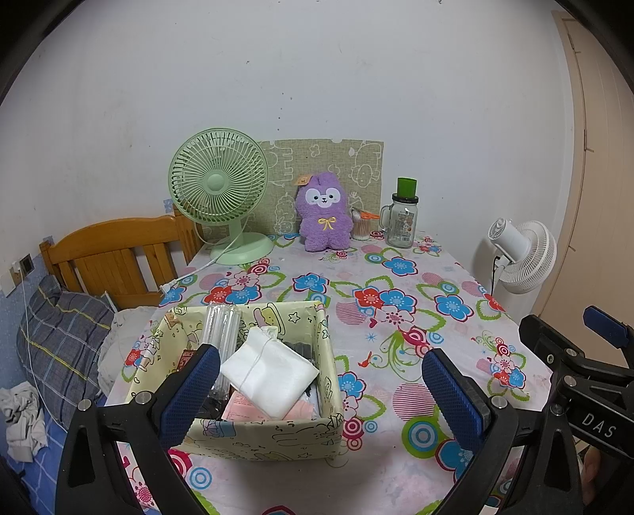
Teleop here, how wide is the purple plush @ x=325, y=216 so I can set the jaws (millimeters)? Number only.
130
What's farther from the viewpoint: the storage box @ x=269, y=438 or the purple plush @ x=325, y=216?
purple plush
